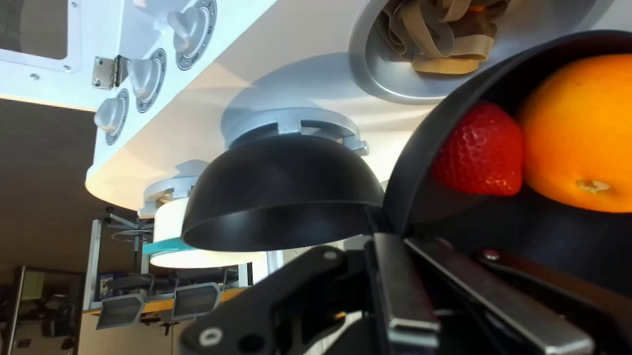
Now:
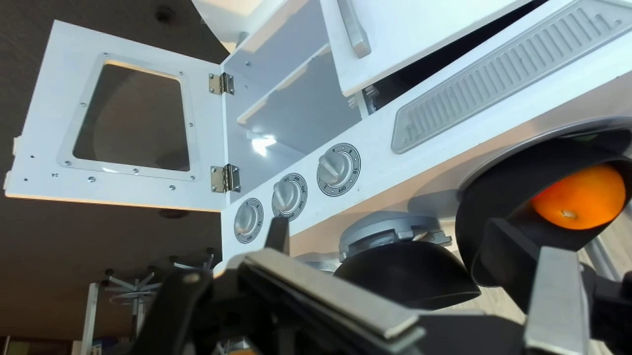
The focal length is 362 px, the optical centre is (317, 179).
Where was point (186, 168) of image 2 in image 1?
[62, 56]
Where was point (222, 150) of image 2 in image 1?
[114, 39]
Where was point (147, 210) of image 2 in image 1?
hidden
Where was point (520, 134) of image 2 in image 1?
out of view
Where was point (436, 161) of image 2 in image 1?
out of view
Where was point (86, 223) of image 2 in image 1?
[78, 158]
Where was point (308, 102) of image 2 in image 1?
out of view
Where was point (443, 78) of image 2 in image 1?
out of view
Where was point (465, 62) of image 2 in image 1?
out of view
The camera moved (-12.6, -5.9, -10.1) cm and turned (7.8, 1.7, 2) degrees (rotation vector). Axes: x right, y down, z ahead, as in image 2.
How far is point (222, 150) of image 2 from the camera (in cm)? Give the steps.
Same point in image 1: (114, 39)
Lens distortion: small
Without the rotation = (114, 39) rotated by (-7.8, -1.7, -2) degrees = (104, 98)
Disparity in x = 104 - 222 = -118 px
Pixels from centre = 104 - 317 = -213 px
Depth = (focal length · move right - pixels from centre · move ahead) / disparity = (362 · (-12.6) - (-213) · (-10.1)) / (-118) = (-4561.2 - 2151.3) / (-118) = -6712.5 / (-118) = 56.9 cm
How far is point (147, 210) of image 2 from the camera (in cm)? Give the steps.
Same point in image 1: hidden, so can't triangulate
Depth ≈ 287.6 cm
